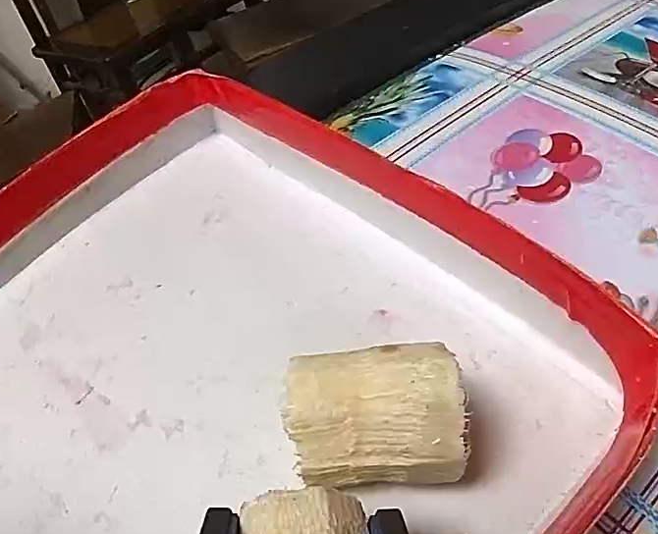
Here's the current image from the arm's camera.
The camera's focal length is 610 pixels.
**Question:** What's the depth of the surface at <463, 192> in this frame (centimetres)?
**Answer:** The depth is 21.5 centimetres.

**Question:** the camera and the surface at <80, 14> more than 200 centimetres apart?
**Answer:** No.

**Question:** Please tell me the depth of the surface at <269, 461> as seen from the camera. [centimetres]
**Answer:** That's 14.5 centimetres.

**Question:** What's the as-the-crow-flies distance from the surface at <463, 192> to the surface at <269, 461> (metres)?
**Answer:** Roughly 0.121 metres in a straight line.

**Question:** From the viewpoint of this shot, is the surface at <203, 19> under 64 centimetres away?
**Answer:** No.

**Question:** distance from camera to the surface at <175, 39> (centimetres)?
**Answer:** Estimated at 126.6 centimetres.

